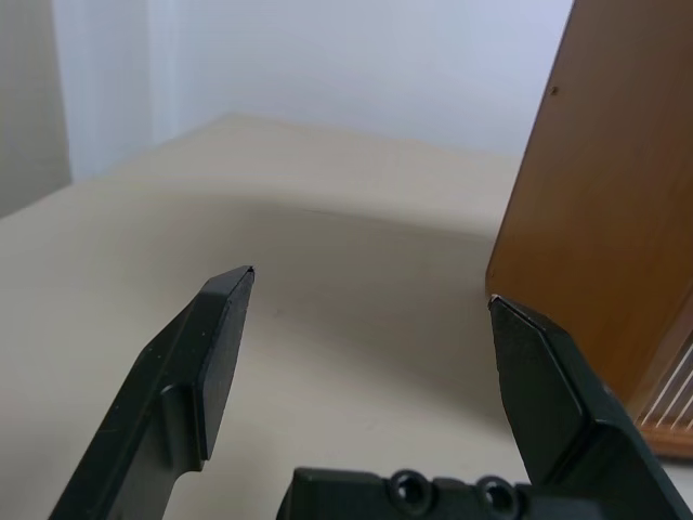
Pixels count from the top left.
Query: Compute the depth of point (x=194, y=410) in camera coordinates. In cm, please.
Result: 6.9 cm.
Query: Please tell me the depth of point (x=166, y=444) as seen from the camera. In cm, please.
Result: 6.8 cm.
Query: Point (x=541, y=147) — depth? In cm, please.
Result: 23.2 cm.
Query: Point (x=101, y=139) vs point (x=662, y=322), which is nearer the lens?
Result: Point (x=662, y=322).
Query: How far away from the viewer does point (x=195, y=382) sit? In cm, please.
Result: 6.7 cm.
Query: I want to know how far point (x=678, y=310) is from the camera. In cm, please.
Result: 13.0 cm.
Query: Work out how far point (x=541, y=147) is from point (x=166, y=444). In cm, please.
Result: 23.2 cm.
